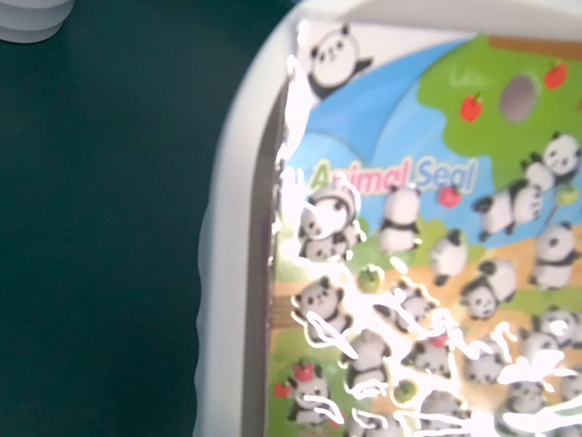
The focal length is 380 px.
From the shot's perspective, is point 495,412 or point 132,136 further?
point 132,136

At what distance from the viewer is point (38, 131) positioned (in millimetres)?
257

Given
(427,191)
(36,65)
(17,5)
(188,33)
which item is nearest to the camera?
(427,191)

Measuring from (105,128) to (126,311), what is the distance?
0.460ft

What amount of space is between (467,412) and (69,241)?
244 mm

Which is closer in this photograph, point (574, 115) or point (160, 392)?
point (574, 115)

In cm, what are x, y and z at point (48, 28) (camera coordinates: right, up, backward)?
(-18.5, 13.6, -27.4)

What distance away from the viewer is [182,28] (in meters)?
0.38

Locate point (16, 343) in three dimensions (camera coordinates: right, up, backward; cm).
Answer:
(-16.9, -7.2, -20.3)

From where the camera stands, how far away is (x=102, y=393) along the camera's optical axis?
22.4 cm

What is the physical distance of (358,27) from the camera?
0.242ft

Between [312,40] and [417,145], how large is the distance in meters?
0.03

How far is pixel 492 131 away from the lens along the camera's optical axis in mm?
97

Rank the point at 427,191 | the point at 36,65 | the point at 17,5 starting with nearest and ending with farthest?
1. the point at 427,191
2. the point at 17,5
3. the point at 36,65

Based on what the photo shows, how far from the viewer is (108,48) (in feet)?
1.05

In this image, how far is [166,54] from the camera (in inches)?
14.09

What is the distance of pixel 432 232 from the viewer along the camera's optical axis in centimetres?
9.8

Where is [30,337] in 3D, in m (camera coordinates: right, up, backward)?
(-0.163, -0.070, -0.208)

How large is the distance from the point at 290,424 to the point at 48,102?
0.29 m

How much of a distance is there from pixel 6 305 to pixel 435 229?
0.790ft

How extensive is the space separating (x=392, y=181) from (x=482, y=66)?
0.03m

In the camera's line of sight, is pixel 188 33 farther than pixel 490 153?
Yes

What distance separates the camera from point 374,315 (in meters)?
0.10
